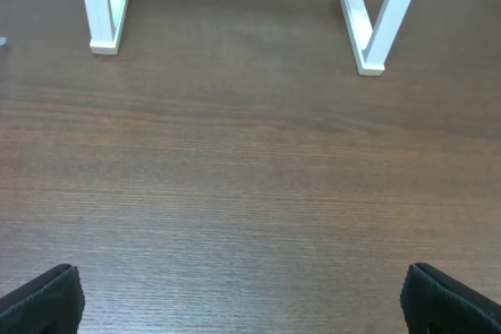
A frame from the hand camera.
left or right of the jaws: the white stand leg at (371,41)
right
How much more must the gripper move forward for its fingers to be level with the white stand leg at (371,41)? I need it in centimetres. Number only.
32.1
